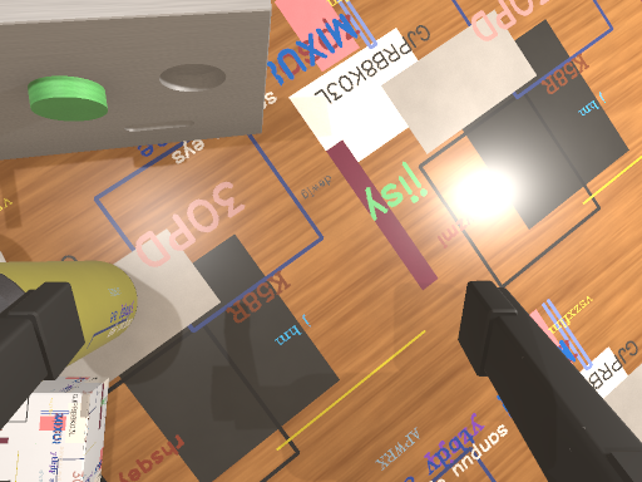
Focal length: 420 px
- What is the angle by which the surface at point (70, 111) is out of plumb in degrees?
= 0
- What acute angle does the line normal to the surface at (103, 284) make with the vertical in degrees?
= 90
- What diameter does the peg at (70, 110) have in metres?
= 0.029
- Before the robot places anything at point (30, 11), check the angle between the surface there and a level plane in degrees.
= 0
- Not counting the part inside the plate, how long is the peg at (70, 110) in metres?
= 0.009
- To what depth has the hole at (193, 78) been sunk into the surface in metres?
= 0.008
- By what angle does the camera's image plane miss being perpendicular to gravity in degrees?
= 10
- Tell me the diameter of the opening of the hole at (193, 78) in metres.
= 0.029
